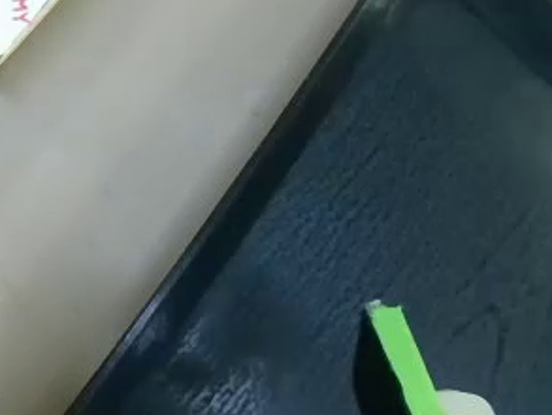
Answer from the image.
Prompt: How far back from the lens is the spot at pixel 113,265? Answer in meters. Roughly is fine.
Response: 0.25

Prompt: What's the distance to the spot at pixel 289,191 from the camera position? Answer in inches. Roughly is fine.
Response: 10

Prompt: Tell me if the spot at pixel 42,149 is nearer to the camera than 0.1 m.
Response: no

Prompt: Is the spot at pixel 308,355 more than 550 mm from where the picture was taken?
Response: no

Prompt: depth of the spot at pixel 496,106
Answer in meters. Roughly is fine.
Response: 0.29

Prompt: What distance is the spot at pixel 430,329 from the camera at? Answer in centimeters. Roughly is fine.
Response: 28

